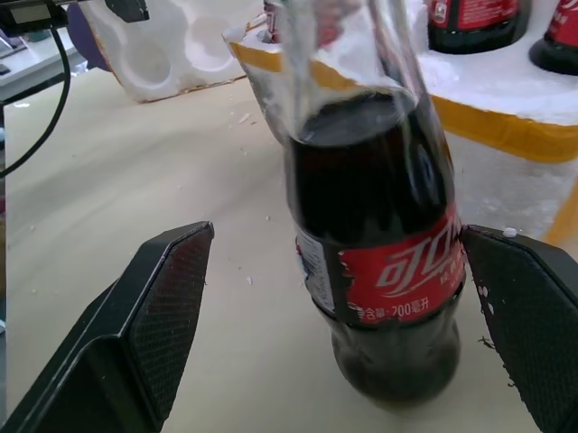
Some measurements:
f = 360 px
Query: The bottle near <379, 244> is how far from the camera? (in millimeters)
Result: 90
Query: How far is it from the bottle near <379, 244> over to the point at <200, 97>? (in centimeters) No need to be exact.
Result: 44
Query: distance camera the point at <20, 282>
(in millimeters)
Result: 287
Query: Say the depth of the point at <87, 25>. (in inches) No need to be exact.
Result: 17
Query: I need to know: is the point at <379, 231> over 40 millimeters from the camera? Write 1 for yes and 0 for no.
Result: 1
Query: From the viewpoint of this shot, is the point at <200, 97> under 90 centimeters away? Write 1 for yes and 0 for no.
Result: 1
